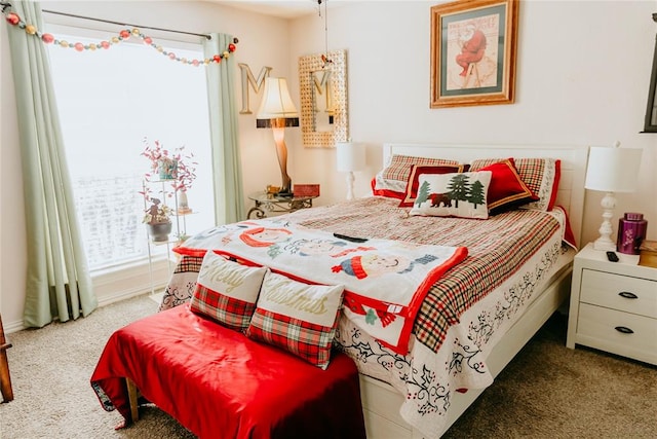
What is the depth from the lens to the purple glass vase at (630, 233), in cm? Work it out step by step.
Edges: (632, 212), (632, 254)
True size across the line of sight ~ 23.4 cm
Apparent size = 254 - 212 = 42 px
Focal length ~ 460 px
Depth = focal length * true size / apparent size = 460 * 23.4 / 42 = 256.3 cm
